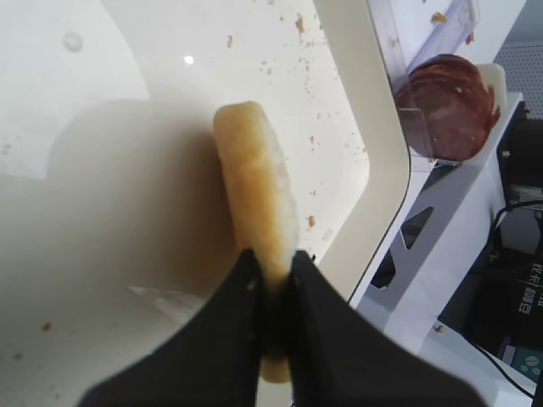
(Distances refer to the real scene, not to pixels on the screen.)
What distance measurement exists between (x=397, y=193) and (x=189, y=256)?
0.150 meters

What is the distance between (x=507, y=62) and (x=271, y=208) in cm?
182.3

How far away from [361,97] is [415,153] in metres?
0.062

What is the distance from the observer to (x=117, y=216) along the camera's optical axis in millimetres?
148

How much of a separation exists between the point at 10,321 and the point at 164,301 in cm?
5.4

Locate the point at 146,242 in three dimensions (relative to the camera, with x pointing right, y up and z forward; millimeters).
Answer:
(-48, -22, 158)

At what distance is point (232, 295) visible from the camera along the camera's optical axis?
0.090 m

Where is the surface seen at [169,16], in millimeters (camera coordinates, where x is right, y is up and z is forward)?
(-38, 61, 152)

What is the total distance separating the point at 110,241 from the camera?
0.483 feet

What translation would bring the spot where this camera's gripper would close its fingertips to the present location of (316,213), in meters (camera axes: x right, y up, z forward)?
(0.024, 0.011, 0.117)

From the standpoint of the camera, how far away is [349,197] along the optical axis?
0.861 feet

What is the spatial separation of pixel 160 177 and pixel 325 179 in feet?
0.358

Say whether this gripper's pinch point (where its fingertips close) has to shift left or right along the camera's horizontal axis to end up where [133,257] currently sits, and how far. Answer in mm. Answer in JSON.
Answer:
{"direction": "left", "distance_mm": 53}

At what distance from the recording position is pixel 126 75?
0.143m

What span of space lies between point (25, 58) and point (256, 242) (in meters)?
0.085

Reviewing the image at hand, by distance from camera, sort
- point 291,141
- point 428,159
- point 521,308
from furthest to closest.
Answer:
point 521,308, point 428,159, point 291,141

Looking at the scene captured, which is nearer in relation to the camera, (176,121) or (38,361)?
(38,361)

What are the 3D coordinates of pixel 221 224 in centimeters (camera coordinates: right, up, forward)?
(-2.3, -1.8, 18.5)

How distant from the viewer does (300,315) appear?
8.4cm

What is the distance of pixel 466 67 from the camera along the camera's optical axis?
0.823ft

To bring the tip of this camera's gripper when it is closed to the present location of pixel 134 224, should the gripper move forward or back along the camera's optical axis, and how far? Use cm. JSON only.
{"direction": "forward", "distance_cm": 3.2}

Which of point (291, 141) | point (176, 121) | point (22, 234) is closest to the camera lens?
point (22, 234)

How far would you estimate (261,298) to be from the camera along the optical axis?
103 millimetres

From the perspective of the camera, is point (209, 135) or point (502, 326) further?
point (502, 326)

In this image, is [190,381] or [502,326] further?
[502,326]

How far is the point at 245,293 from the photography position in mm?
90

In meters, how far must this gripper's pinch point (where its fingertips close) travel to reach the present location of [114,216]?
0.064
